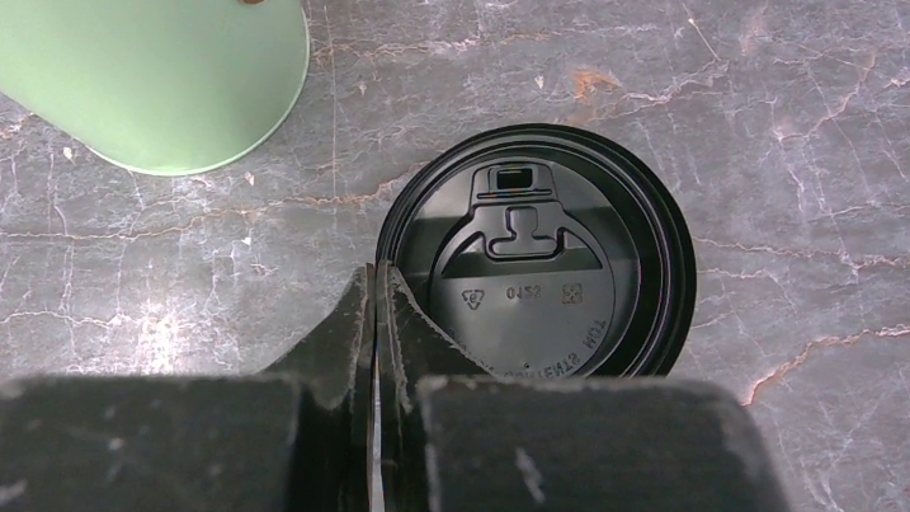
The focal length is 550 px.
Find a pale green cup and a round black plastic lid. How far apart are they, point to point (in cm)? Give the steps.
Pale green cup: at (74, 1), depth ≈ 10.6 cm
Round black plastic lid: at (537, 245), depth ≈ 16.5 cm
Difference across the image ≈ 11.8 cm
Depth difference = 16.5 - 10.6 = 5.9 cm
Distance = √(difference across the image² + depth difference²) = √(11.8² + 5.9²) = 13.2 cm
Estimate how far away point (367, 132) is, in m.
0.219
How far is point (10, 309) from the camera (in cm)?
20.2
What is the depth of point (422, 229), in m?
0.168
